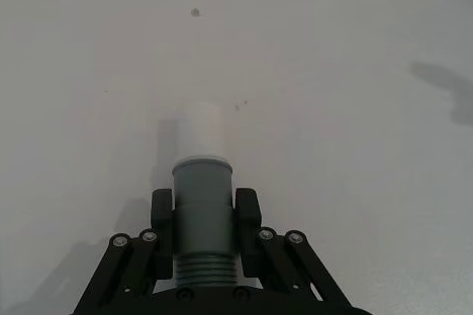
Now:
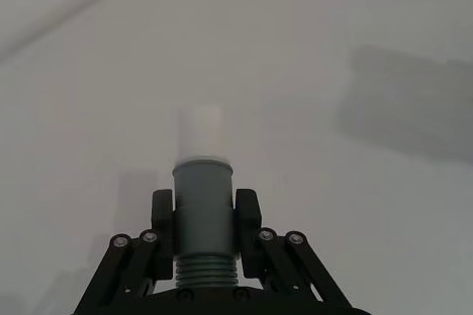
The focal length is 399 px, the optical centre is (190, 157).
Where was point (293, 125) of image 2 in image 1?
[295, 25]
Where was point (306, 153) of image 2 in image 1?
[309, 58]
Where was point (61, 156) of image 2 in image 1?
[5, 38]
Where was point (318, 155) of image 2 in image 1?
[323, 61]
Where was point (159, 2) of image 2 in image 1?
out of view
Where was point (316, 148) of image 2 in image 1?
[321, 53]
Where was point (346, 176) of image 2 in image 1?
[353, 87]
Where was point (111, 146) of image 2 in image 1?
[71, 31]
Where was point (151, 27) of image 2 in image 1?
out of view
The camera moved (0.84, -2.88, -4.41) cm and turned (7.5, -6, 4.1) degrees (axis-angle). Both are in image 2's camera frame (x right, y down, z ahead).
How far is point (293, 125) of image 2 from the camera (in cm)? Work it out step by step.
Same point in image 1: (295, 25)
Lens distortion: small
Corrected for the turn = (295, 25) rotated by (-7.5, 6, -4.1) degrees = (329, 69)
Shift in y = 69 - 125 = -56 px
Pixels from centre = 69 - 157 = -88 px
Depth = (focal length * move down - pixels from centre * move ahead) / shift = (399 * (-2.88) - (-88) * (-4.41)) / (-56) = (-1149.12 - 388.08) / (-56) = -1537.2 / (-56) = 27.4 cm
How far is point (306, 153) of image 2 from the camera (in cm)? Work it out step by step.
Same point in image 1: (309, 58)
Lens distortion: small
Corrected for the turn = (309, 58) rotated by (-7.5, 6, -4.1) degrees = (347, 100)
Shift in y = 100 - 153 = -53 px
Pixels from centre = 100 - 157 = -57 px
Depth = (focal length * move down - pixels from centre * move ahead) / shift = (399 * (-2.88) - (-57) * (-4.41)) / (-53) = (-1149.12 - 251.37) / (-53) = -1400.49 / (-53) = 26.4 cm
